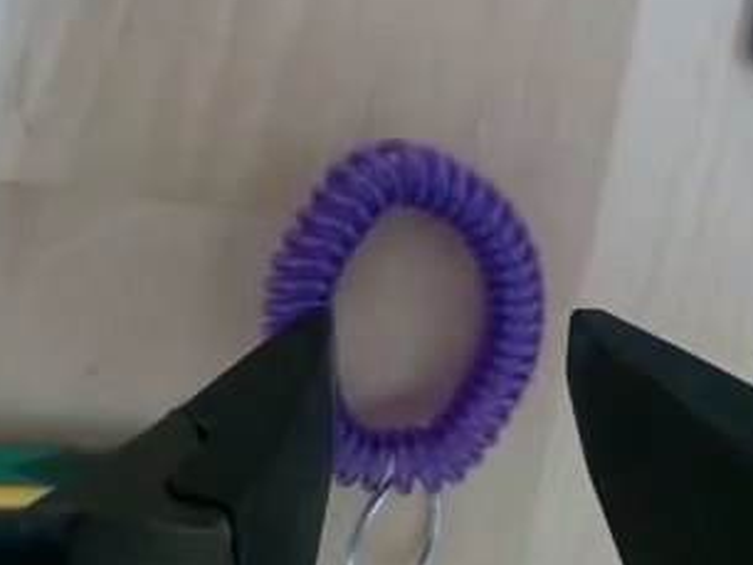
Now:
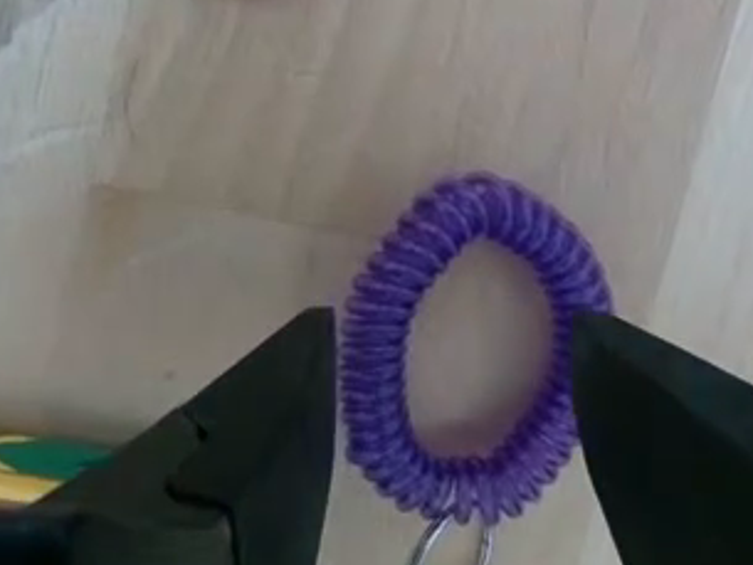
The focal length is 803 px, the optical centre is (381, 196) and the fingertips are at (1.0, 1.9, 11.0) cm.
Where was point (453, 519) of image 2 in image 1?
[394, 490]
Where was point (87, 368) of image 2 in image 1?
[6, 371]
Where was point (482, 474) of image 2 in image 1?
[421, 444]
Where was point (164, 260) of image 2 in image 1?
[75, 253]
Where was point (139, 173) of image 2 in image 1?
[41, 167]
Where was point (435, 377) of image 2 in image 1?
[362, 348]
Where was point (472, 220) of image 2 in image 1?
[386, 190]
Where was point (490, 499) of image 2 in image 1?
[430, 468]
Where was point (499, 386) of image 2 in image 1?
[432, 353]
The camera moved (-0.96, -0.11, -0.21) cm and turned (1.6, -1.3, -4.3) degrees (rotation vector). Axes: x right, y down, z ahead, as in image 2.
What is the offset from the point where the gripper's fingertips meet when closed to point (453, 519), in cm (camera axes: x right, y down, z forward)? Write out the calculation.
Match in image 1: (394, 490)
Lens distortion: small
Without the rotation = (394, 490) rotated by (-1.6, 1.3, 4.3) degrees = (389, 517)
Disparity in x = 389 − 453 = -64 px
Pixels from centre = 389 − 381 = 8 px
Depth = (focal length × move right − pixels from centre × move ahead) / disparity = (803 × (-0.96) − 8 × (-0.21)) / (-64) = (-770.88 − (-1.68)) / (-64) = -769.2 / (-64) = 12.0 cm
Right of the camera = (x − centre x) × depth / focal length = (453 − 381) × 12.0 / 803 = 1.1 cm
Down from the camera = (y − centre y) × depth / focal length = (519 − 196) × 12.0 / 803 = 4.8 cm
From the fingertips = (right, down, depth) − fingertips = (1.1, 4.8, 12.0) − (1.0, 1.9, 11.0) = (0.1, 2.9, 1.0) cm
Between the fingers? no
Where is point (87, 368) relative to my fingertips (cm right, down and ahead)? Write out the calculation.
Match in image 1: (6, 371)
Lens distortion: small
Without the rotation = (6, 371) rotated by (-1.6, 1.3, 4.3) degrees = (13, 365)
Disparity in x = 13 − 87 = -74 px
Pixels from centre = 13 − 381 = -368 px
Depth = (focal length × move right − pixels from centre × move ahead) / disparity = (803 × (-0.96) − (-368) × (-0.21)) / (-74) = (-770.88 − 77.28) / (-74) = -848.16 / (-74) = 11.5 cm
Right of the camera = (x − centre x) × depth / focal length = (87 − 381) × 11.5 / 803 = -4.2 cm
Down from the camera = (y − centre y) × depth / focal length = (368 − 196) × 11.5 / 803 = 2.5 cm
From the fingertips = (right, down, depth) − fingertips = (-4.2, 2.5, 11.5) − (1.0, 1.9, 11.0) = (-5.2, 0.6, 0.5) cm
Between the fingers? no
